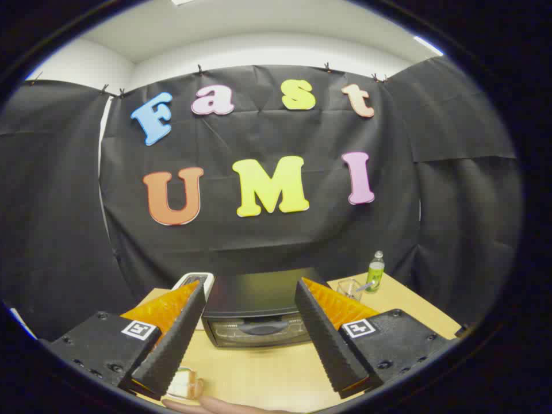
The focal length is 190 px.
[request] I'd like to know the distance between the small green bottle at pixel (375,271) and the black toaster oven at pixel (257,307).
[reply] about 45.8cm
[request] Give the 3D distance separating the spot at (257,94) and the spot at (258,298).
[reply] about 109.9cm
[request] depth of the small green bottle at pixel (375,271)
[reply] about 58.1cm
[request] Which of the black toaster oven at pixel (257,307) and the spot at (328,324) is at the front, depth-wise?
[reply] the spot at (328,324)
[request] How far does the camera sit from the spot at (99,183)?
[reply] about 68.3cm
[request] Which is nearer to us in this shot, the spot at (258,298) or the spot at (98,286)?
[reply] the spot at (258,298)
